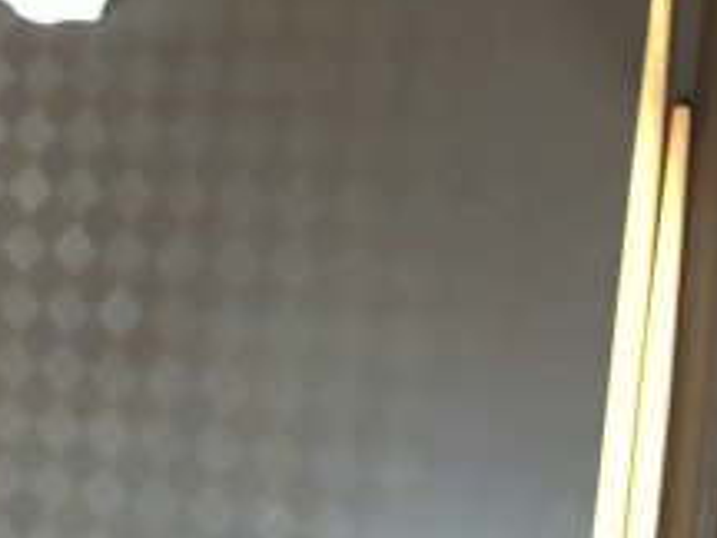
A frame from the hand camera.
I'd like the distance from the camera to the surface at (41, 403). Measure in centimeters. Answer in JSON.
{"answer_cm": 31.8}
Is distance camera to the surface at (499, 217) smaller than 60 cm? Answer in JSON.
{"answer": true}
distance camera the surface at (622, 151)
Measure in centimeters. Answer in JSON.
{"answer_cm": 27.5}
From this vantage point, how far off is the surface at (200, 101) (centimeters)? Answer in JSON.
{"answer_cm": 31.2}
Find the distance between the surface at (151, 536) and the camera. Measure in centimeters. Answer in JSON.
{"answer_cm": 30.3}
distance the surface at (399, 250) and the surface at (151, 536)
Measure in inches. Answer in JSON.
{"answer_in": 4.3}
